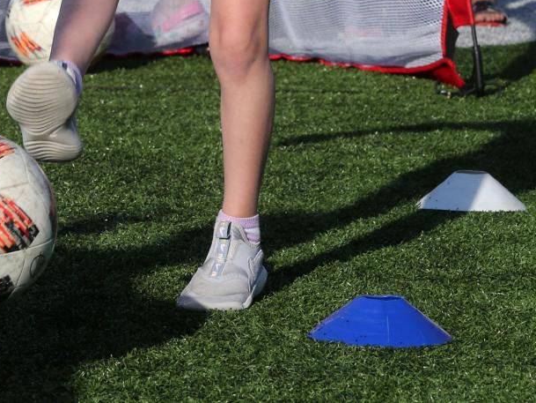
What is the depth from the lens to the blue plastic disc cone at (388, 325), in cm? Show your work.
Edge pixels: (308, 336), (450, 336)
Physical size across the line of sight ≈ 26.2 cm
Size in pixels = 450 - 308 = 142 px
Focal length ≈ 3040 px
Depth = focal length × physical size / size in pixels = 3040 × 26.2 / 142 = 560.9 cm
